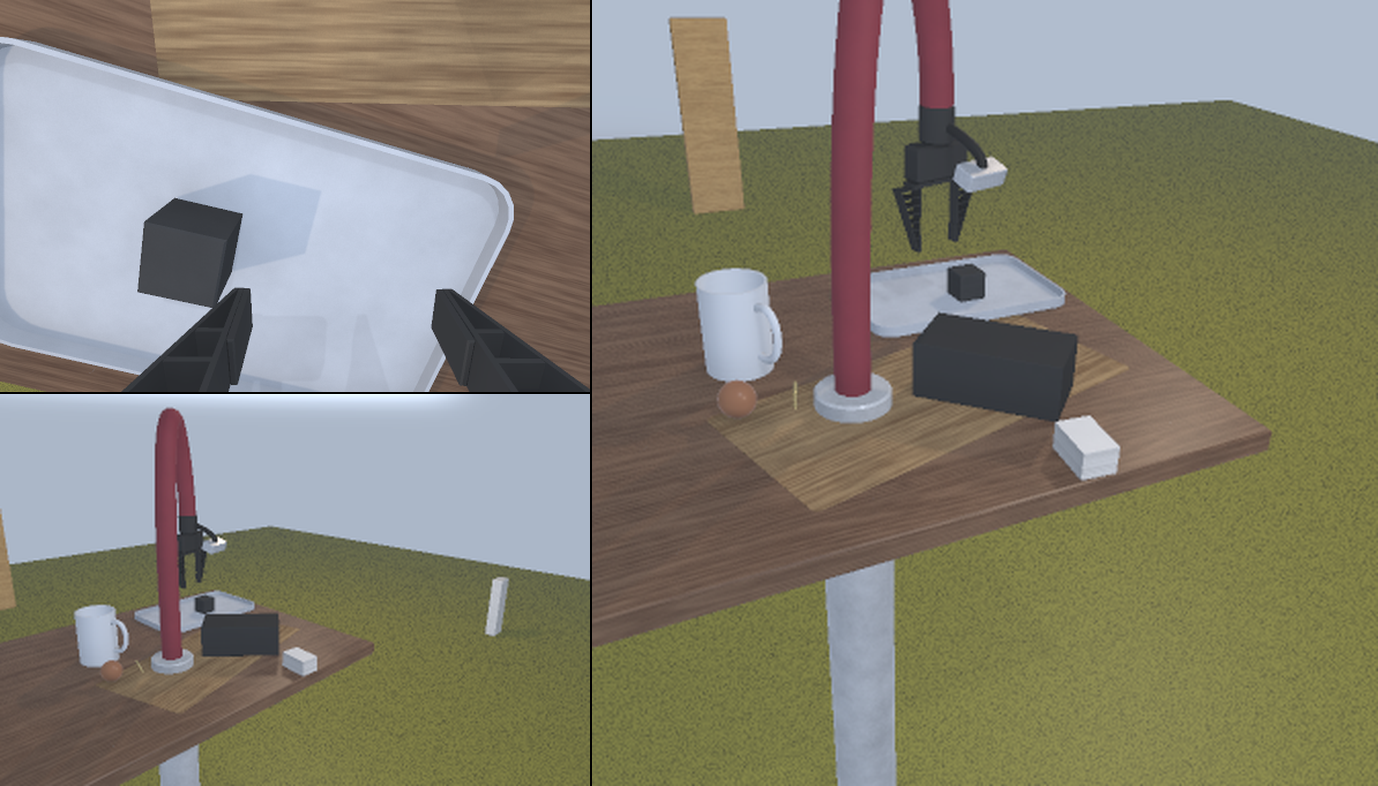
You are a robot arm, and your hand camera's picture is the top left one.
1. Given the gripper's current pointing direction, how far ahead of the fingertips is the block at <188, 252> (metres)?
~0.060 metres
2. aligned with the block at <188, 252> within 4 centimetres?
No
